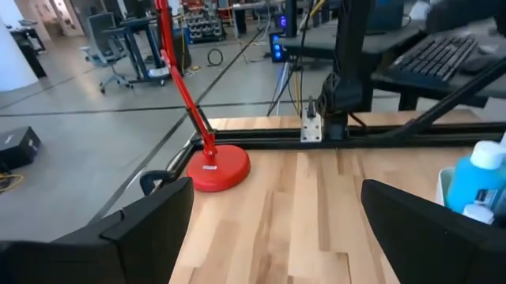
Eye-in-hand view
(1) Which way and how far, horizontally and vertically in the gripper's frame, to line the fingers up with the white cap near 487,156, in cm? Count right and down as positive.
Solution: 25.3, 5.6
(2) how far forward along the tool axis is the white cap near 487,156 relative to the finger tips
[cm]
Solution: 17.1
